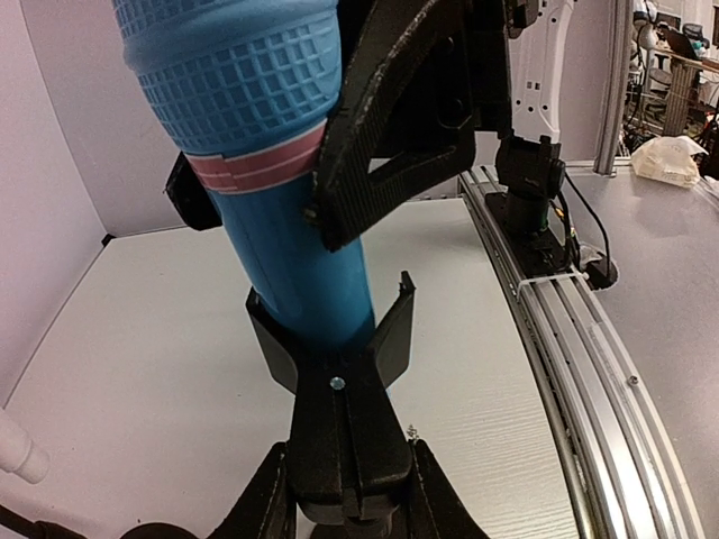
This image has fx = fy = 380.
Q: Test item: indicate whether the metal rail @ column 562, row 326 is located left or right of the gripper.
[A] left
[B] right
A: B
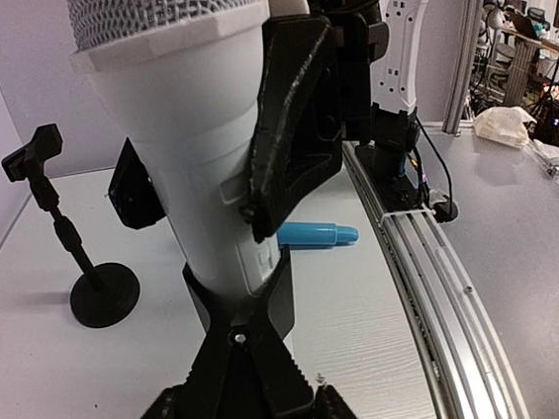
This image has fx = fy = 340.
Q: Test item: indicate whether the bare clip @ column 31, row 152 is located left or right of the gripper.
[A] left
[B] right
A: A
